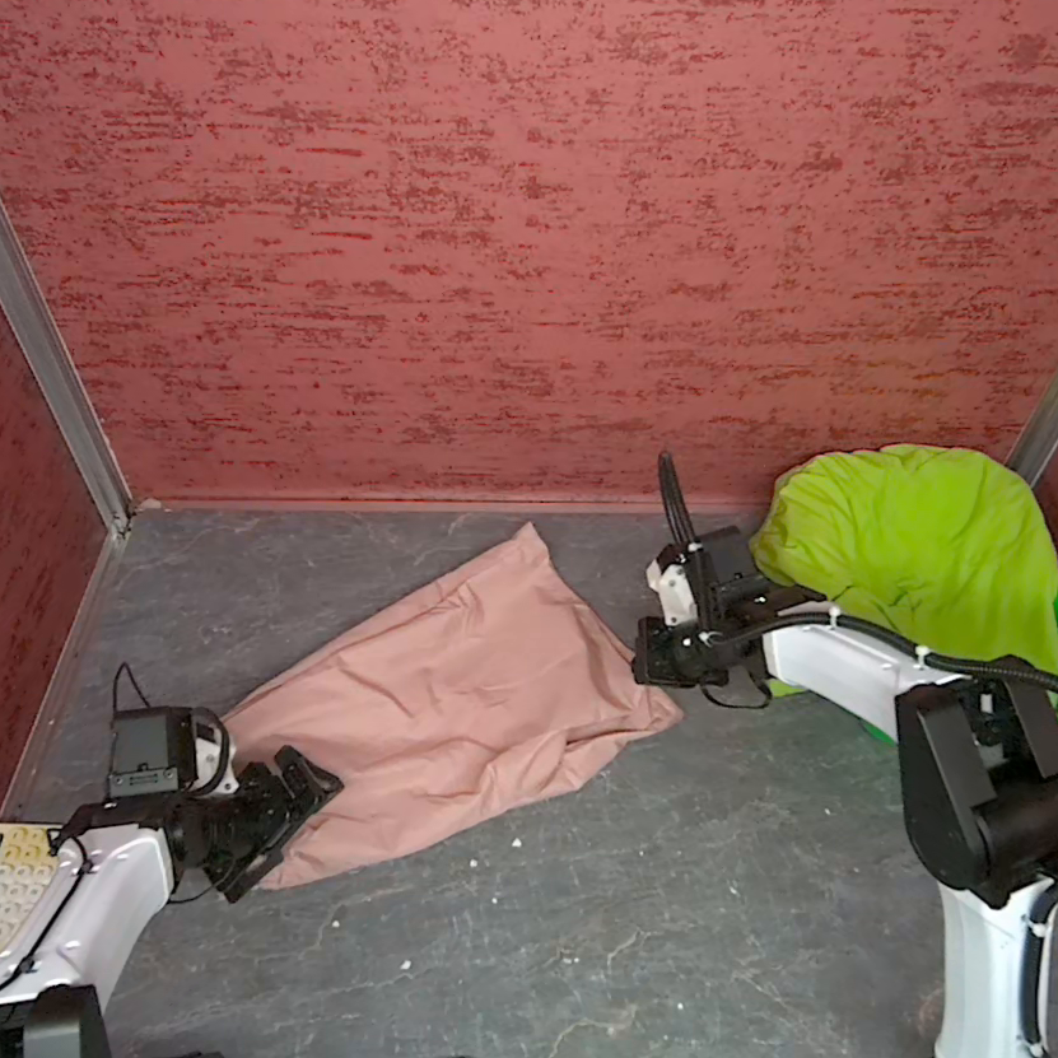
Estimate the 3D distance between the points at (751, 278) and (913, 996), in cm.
73.8
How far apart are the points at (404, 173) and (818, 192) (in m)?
0.413
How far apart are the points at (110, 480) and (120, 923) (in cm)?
81.1
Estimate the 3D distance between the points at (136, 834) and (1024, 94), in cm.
98.7
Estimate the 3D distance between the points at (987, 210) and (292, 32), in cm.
70.2
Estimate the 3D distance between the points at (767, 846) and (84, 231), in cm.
95.5
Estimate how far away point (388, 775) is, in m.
0.949
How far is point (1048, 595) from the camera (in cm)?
101.5
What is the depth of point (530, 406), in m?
1.130
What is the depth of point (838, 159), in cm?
90.4
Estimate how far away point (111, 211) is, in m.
0.951
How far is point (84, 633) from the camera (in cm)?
115.5
